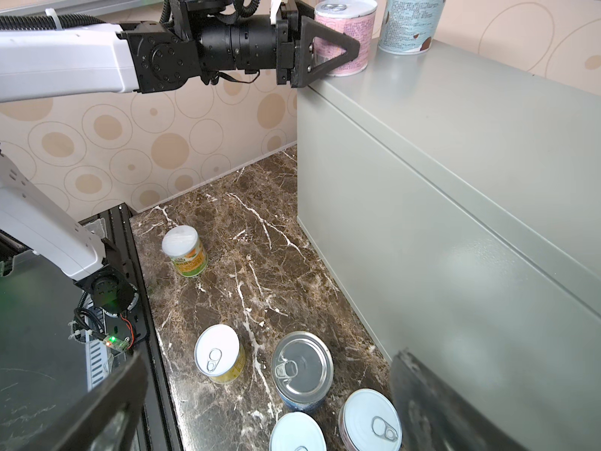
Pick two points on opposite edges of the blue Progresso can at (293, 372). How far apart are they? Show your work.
Physical size ≈ 8.2 cm
Opposite edges: (272, 372), (332, 372)
Size in pixels = 332 − 272 = 60 px
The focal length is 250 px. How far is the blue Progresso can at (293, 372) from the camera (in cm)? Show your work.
Depth = focal length × physical size / size in pixels = 250 × 8.2 / 60 = 34.2 cm
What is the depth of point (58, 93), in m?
0.262
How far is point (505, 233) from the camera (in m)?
0.186
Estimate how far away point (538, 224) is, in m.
0.171
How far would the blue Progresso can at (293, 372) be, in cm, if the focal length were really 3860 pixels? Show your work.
Depth = focal length × physical size / size in pixels = 3860 × 8.2 / 60 = 527.5 cm
